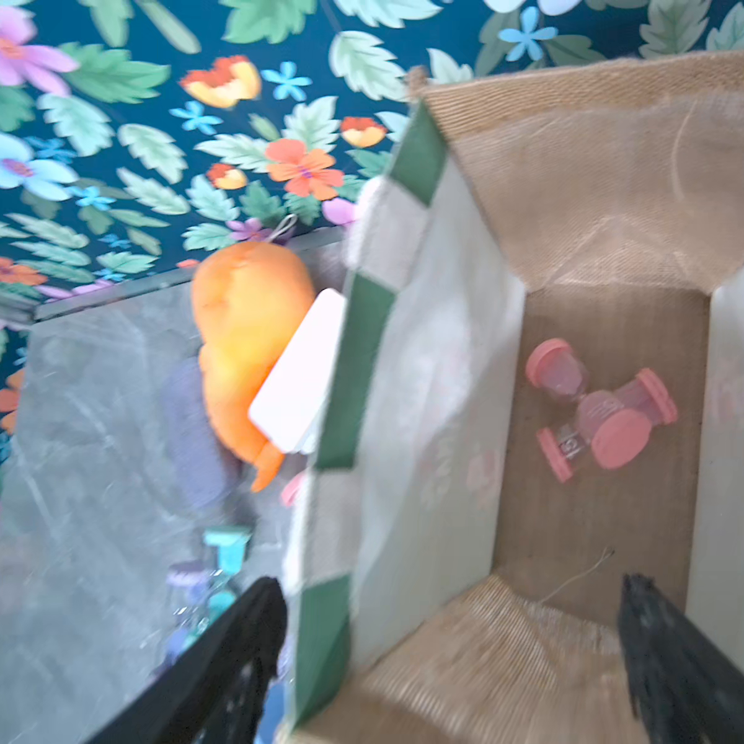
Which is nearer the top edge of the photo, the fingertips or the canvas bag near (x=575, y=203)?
the canvas bag near (x=575, y=203)
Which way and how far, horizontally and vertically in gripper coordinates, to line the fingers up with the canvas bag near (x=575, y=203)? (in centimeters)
right: 7.8 centimetres, up: 5.8 centimetres
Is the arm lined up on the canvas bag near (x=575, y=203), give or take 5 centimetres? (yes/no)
no
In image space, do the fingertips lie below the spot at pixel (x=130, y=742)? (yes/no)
no
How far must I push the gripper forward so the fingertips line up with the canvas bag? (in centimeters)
19.8 centimetres
